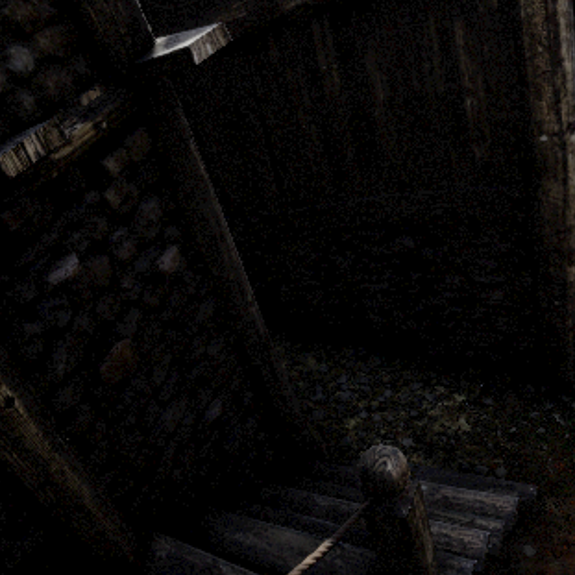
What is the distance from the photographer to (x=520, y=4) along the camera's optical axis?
6084 mm

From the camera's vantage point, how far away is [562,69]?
6222 mm

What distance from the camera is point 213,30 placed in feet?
14.2

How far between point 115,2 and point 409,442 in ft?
18.2

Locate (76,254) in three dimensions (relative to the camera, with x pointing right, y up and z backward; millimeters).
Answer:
(-1447, 198, -3990)

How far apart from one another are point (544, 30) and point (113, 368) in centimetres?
492

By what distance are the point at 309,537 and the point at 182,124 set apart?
11.1 feet

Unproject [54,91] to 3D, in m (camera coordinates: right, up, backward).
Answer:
(-1.53, 1.22, -3.97)

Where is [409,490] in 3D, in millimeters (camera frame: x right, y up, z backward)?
(706, -1215, -3404)

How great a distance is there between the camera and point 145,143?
4.50 m

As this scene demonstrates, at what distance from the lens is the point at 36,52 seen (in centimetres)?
388

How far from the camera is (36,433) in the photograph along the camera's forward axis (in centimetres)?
342

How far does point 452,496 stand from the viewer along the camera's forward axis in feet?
19.3

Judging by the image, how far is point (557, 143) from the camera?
21.1ft

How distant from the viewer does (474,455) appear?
7.01 metres
